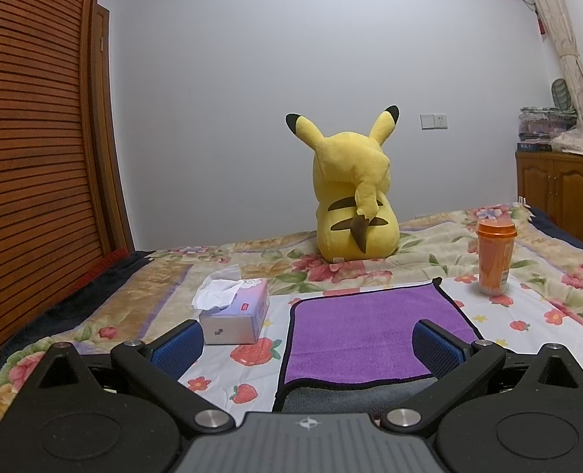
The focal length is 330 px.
Measure how far the spot at pixel column 429, row 63 and the spot at pixel column 508, row 193 are from each other. Report lengths in inches. Leave out the unit.
38.9
Tell me how far into the scene the purple towel at column 364, row 330 sits, measured from the camera. Report lengths in inches. Leave out the unit.
19.3
At which pixel can you see the tissue box, and how far away, in inches?
column 237, row 310, 19.7in
At which pixel can you see the lid, and how far away, in inches?
column 496, row 228, 19.6in
Give the pixel coordinates of the yellow plush toy.
column 353, row 194
